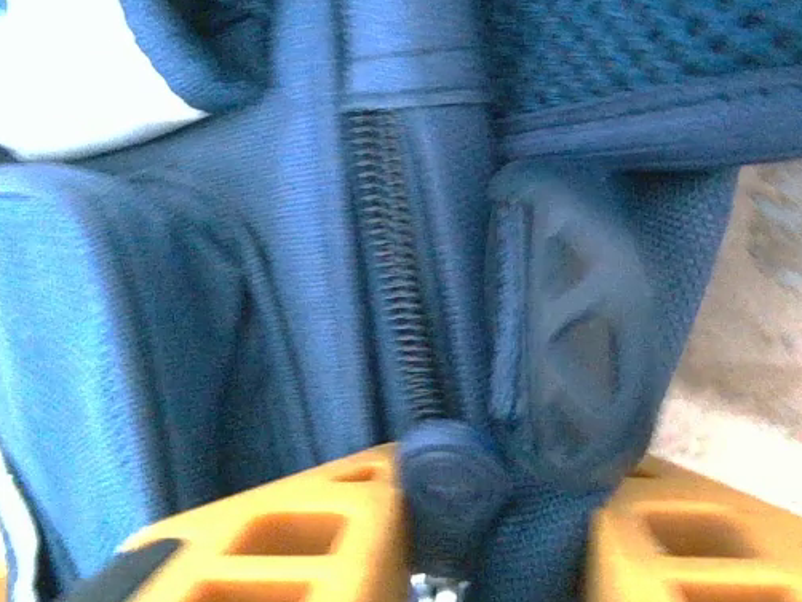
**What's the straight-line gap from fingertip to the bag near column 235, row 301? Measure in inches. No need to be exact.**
2

